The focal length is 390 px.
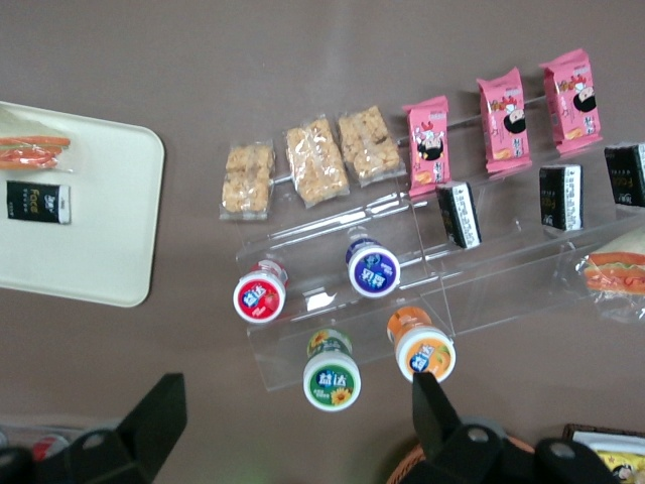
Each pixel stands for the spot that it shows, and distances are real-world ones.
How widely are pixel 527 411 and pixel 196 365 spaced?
0.54 metres

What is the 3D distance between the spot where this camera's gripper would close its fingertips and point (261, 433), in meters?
0.55

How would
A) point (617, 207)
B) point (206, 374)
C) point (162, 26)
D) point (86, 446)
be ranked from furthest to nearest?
point (206, 374)
point (162, 26)
point (617, 207)
point (86, 446)

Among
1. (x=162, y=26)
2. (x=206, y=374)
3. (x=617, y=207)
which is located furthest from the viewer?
(x=206, y=374)

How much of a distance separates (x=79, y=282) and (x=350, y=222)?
0.42m

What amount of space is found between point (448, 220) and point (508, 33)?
11.84 inches

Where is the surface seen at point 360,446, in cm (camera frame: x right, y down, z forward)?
(5.5, 33.6, 63.6)

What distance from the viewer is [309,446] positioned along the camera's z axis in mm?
634

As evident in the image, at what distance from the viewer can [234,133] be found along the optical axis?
556 millimetres

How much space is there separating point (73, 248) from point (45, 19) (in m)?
0.32

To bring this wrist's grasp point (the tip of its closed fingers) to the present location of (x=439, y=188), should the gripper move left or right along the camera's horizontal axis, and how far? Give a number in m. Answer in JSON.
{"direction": "right", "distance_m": 0.145}

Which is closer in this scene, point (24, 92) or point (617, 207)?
point (617, 207)

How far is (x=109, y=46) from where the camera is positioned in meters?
0.54

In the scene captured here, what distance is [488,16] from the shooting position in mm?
537

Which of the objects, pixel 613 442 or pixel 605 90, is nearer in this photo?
pixel 605 90

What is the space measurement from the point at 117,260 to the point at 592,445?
31.65 inches

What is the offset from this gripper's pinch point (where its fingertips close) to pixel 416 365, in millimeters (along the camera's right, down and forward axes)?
(95, 64, 213)

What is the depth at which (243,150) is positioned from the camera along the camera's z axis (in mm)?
542

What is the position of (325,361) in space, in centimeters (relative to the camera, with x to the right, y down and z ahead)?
(-0.2, 11.2, 36.6)

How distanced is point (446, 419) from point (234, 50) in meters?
0.56

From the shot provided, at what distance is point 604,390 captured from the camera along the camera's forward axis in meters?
0.63

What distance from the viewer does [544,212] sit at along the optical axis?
47.4 cm

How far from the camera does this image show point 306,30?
536 mm

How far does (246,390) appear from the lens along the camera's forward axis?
0.62 m

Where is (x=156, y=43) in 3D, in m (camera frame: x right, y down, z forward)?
(-0.237, -0.277, 0.536)

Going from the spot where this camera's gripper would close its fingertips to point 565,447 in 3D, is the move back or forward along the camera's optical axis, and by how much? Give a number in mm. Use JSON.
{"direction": "back", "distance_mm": 66}

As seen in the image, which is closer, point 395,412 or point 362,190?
point 362,190
